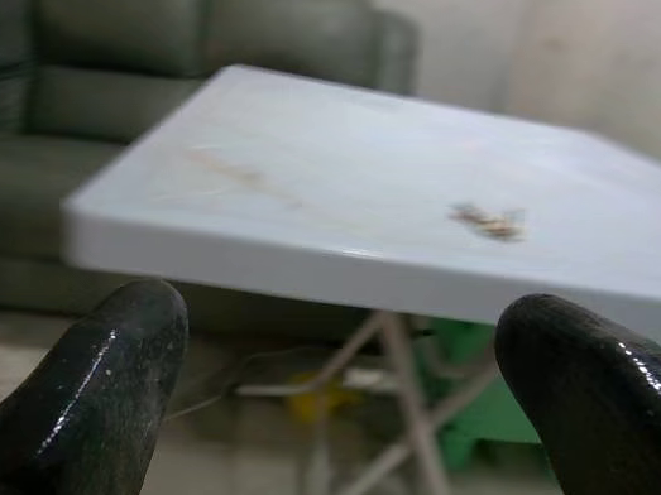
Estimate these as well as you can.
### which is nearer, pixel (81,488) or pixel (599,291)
Pixel (81,488).

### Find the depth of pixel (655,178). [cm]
About 77 centimeters.

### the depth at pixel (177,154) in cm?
About 50 centimeters.

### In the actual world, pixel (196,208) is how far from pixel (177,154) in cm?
About 13 centimeters.

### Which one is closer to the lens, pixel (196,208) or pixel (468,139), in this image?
Pixel (196,208).

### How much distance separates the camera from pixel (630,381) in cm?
About 7 centimeters.

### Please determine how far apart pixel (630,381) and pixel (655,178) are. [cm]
About 84 centimeters.

